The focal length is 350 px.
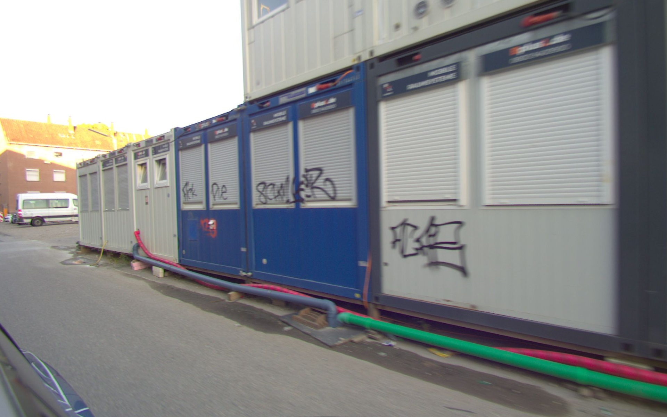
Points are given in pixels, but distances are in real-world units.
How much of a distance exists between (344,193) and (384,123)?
3.16 ft

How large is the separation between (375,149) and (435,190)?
903 mm

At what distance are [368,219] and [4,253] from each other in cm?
1491

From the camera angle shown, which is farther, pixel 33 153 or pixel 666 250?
pixel 33 153

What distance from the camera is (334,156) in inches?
174

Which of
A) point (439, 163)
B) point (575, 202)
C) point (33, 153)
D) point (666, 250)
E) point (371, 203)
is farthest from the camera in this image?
point (33, 153)

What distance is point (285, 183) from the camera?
5.01 meters

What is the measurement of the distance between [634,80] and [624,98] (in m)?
0.12

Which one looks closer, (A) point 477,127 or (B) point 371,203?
(A) point 477,127

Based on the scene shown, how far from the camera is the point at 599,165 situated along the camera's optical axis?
267 cm

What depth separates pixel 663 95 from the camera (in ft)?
8.01

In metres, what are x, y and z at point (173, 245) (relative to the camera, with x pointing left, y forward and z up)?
(3.32, 7.41, -0.78)

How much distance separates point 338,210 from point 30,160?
181ft

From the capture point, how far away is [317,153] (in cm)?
462

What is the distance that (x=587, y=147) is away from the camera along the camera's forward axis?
2727 millimetres

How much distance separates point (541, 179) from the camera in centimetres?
294

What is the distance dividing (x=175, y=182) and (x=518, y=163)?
6355mm

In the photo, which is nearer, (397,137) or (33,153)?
(397,137)

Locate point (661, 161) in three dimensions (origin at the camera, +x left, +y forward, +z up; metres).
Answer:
(-2.38, 2.47, 0.32)

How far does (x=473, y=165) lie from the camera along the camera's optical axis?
331 centimetres

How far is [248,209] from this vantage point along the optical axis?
562cm

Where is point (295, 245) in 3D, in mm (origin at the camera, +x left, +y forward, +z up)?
(470, 4942, -523)

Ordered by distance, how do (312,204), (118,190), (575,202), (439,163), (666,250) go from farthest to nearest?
1. (118,190)
2. (312,204)
3. (439,163)
4. (575,202)
5. (666,250)
